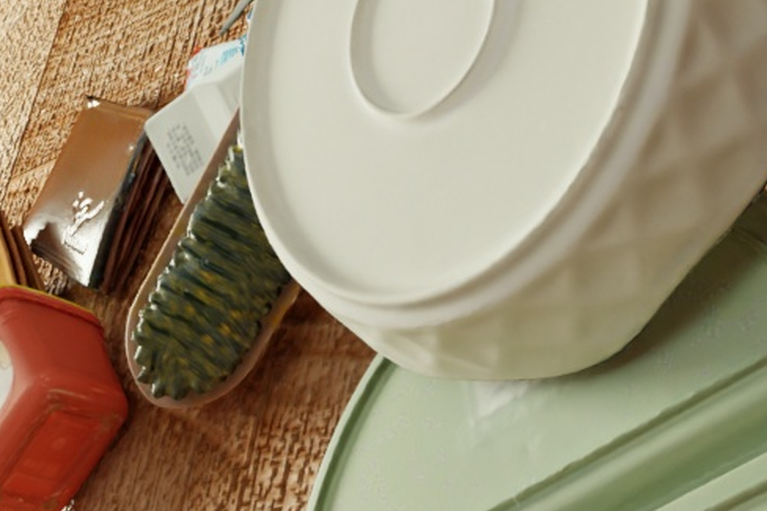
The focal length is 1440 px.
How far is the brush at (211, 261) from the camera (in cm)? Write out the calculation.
Edge pixels: (238, 115), (158, 405)
Physical span across the line of sight ≈ 13.0 cm
Span in pixels = sqrt((238 - 158)^2 + (405 - 115)^2) = 301 px
Depth = focal length * physical span / span in pixels = 1440 * 13.0 / 301 = 62.2 cm
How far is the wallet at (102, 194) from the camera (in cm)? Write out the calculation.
Edge pixels: (146, 109), (62, 272)
Physical span across the line of sight ≈ 10.2 cm
Span in pixels = sqrt((146 - 62)^2 + (272 - 109)^2) = 183 px
Depth = focal length * physical span / span in pixels = 1440 * 10.2 / 183 = 80.3 cm
